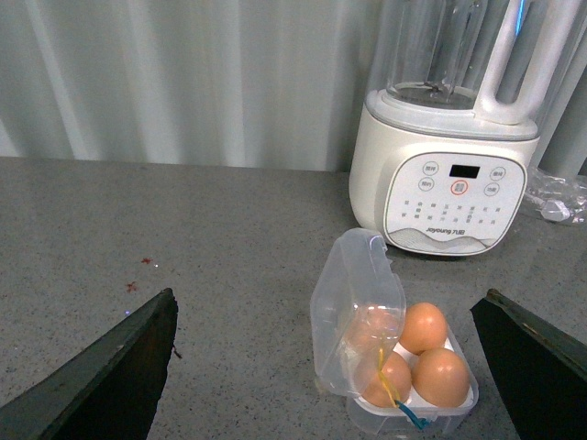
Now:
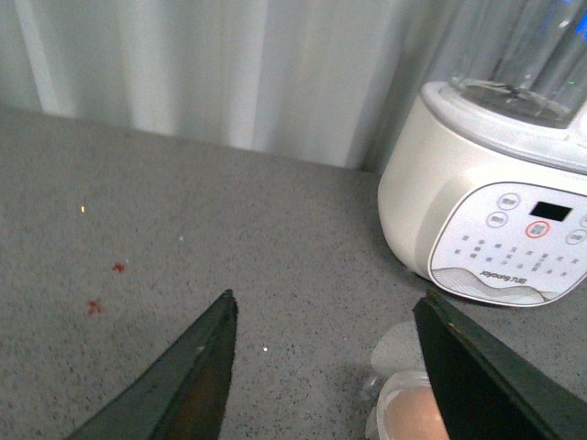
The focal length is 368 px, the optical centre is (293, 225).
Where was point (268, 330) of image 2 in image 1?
[262, 291]
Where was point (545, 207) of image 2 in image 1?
[459, 169]
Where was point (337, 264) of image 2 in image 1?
[318, 242]
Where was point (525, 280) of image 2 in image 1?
[463, 232]
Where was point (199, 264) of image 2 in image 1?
[207, 252]
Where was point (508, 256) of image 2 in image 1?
[444, 212]
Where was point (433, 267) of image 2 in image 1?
[389, 230]
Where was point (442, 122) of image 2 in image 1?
[377, 118]
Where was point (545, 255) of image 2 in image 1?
[472, 208]
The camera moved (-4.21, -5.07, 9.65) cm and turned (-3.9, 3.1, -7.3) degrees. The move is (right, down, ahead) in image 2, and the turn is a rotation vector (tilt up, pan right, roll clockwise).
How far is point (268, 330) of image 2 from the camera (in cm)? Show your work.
In image 1: (262, 291)
Lens distortion: small
With the camera's turn undone = (262, 291) rotated by (3.9, -3.1, 7.3) degrees = (236, 260)
Parallax in y = 260 - 330 = -70 px
Pixels from centre = 260 - 225 = 35 px
Depth = (focal length * move down - pixels from centre * move ahead) / parallax = (368 * (-5.07) - 35 * 9.65) / (-70) = (-1865.76 - 337.75) / (-70) = -2203.51 / (-70) = 31.5 cm
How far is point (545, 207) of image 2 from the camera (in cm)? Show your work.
In image 1: (459, 169)
Lens distortion: small
With the camera's turn undone = (459, 169) rotated by (3.9, -3.1, 7.3) degrees = (444, 165)
Parallax in x = 444 - 545 = -101 px
Pixels from centre = 444 - 293 = 151 px
Depth = (focal length * move right - pixels from centre * move ahead) / parallax = (368 * (-4.21) - 151 * 9.65) / (-101) = (-1549.28 - 1457.15) / (-101) = -3006.43 / (-101) = 29.8 cm
